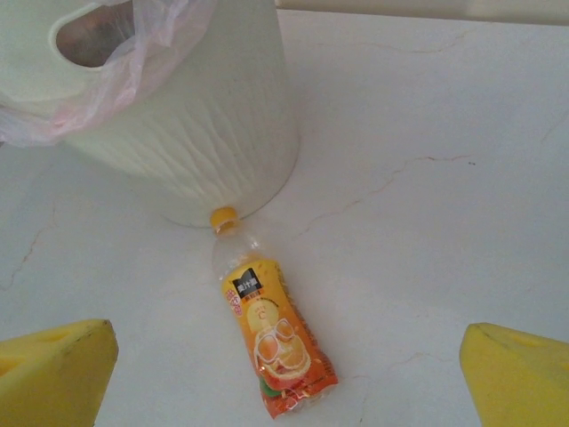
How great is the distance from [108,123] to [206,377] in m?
0.255

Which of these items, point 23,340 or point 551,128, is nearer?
point 23,340

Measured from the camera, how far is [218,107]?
10.06 inches

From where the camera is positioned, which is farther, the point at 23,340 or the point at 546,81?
the point at 546,81

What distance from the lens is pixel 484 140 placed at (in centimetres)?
38.8

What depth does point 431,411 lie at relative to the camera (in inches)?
11.46

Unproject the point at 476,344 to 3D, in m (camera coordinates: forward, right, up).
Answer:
(0.087, 0.049, -0.033)

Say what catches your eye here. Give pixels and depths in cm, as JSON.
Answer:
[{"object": "orange-labelled bottle", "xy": [277, 342], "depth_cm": 28.7}]

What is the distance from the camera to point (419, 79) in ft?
1.456

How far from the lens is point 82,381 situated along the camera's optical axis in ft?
0.265

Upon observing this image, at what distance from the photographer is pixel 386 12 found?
0.512 metres

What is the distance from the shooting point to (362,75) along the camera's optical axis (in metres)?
0.468

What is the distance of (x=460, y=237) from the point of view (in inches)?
13.73

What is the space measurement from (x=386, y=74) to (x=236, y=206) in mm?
270

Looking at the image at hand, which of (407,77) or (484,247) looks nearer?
(484,247)

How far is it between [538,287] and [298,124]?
315mm

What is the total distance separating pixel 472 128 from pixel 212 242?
1.073 ft

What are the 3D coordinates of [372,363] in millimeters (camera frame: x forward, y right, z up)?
(317, 82, -137)
